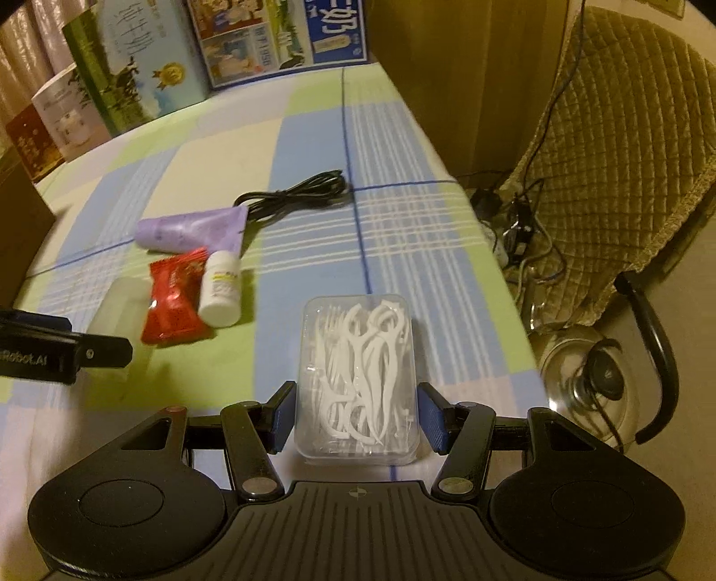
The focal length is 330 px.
Question: Less than 300 mm between the lens and the spot at (x=176, y=317)?
Answer: yes

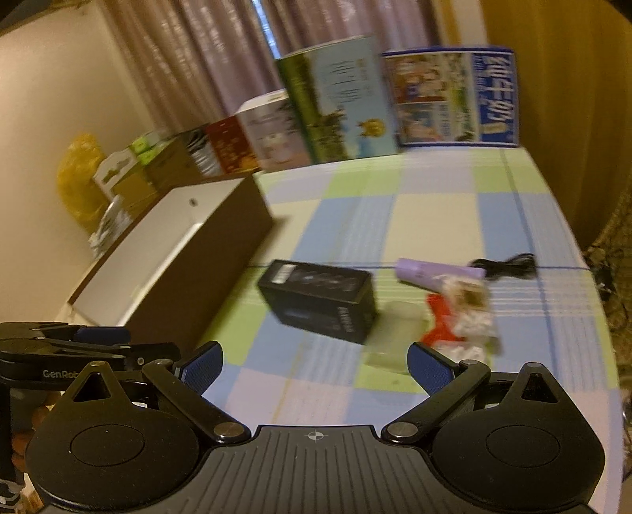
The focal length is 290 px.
Question: Less than 3000 mm between the lens and the spot at (x=120, y=145)?
Answer: yes

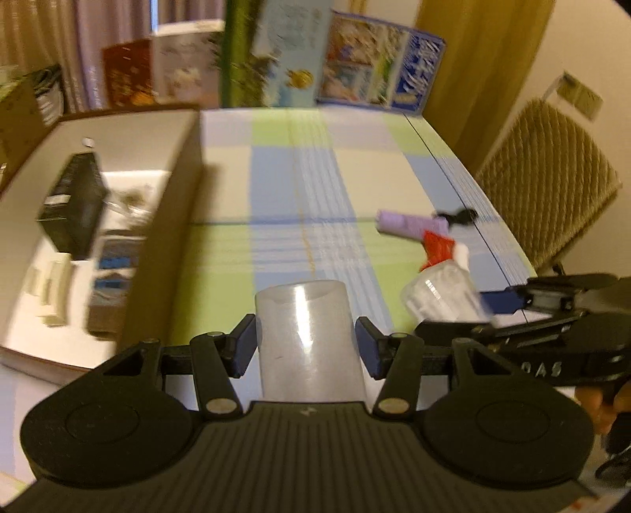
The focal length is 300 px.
Question: Less than 300 mm between the lens and the spot at (x=537, y=188)?
Answer: no

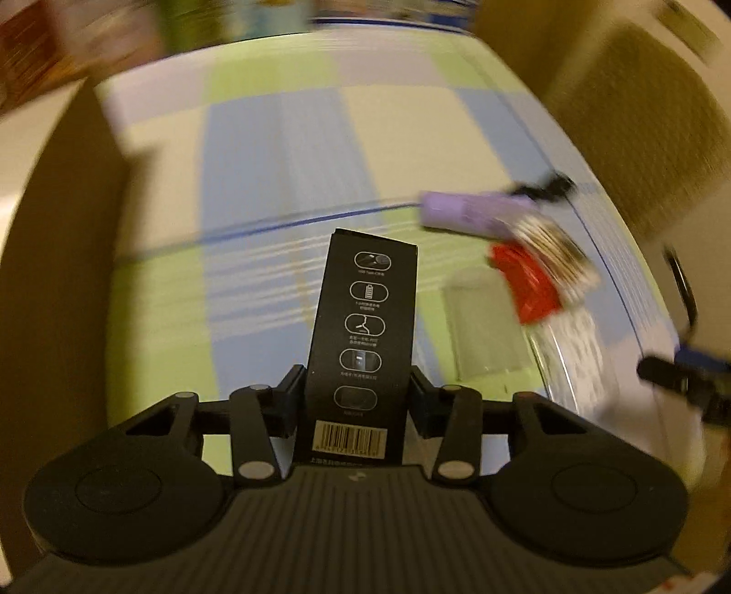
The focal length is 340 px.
Question: Less than 110 mm between the lens and the spot at (x=238, y=446)?
Answer: yes

